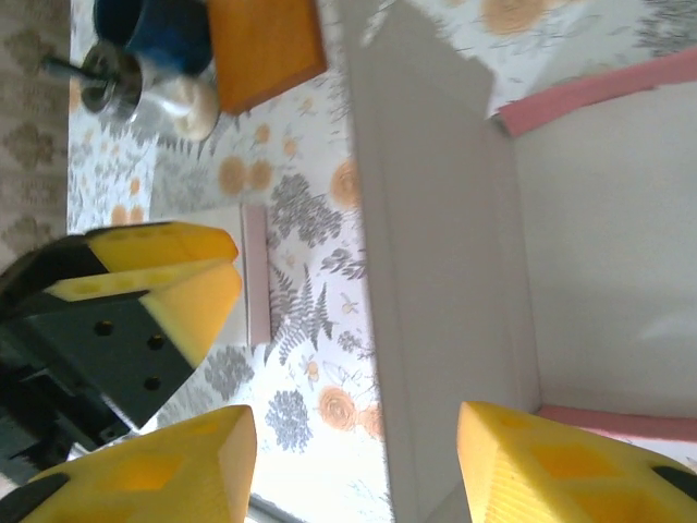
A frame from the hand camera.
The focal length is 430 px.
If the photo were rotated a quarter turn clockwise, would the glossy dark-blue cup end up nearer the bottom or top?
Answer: top
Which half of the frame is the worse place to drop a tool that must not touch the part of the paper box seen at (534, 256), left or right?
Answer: right
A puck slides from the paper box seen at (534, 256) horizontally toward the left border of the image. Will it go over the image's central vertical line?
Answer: yes
